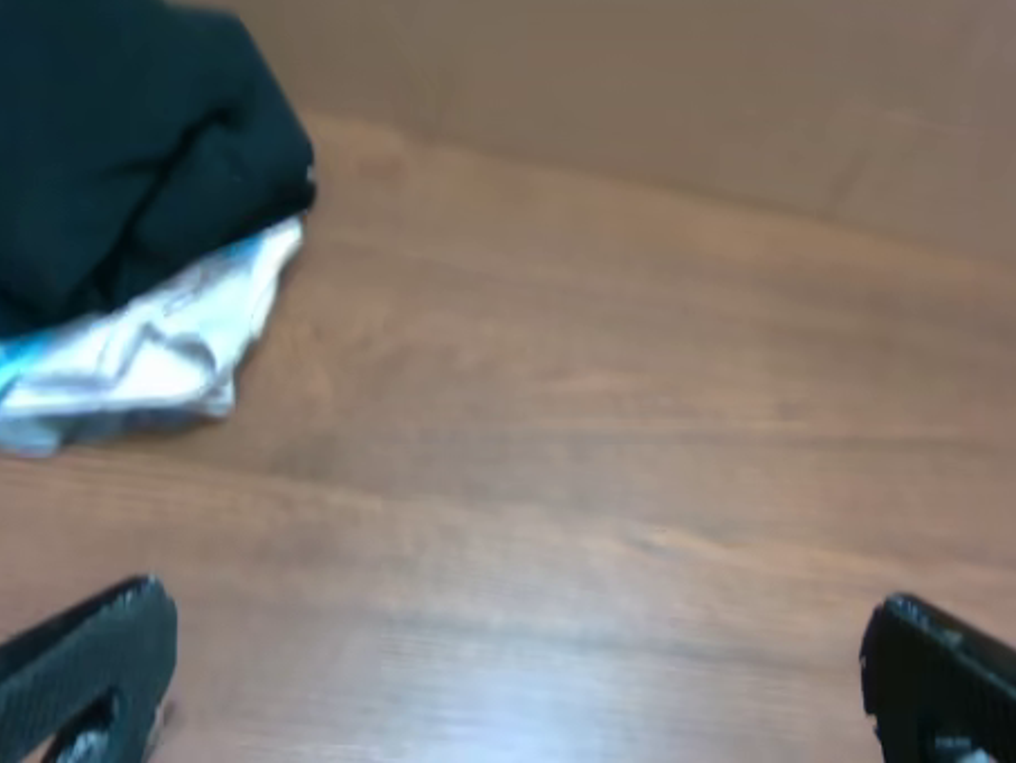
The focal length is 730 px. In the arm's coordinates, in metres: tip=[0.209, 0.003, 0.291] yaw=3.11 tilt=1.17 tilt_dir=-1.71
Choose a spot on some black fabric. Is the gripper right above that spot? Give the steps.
Black fabric: at (52, 115)
Going straight down, the gripper lands: below the picture
Error right in the picture ~ -0.199 m
Error up in the picture ~ 0.279 m
Picture right, in the arm's axes = (cos(yaw), sin(yaw)) = (cos(3.11), sin(3.11)) = (-1.000, 0.032)
Picture up, in the arm's axes = (-sin(yaw), cos(yaw)) = (-0.032, -1.000)
Move = error right * picture right + error up * picture up = -0.199 * (-1.000, 0.032) + 0.279 * (-0.032, -1.000) = (0.190, -0.285) m
Goal = tip + move = (0.209, 0.003) + (0.190, -0.285) = (0.399, -0.282) m
Distance to move = sqrt(0.190**2 + (-0.285)**2) = 0.343 m
Lined up (within 0.02 m)? 0.343 >= 0.02, so no
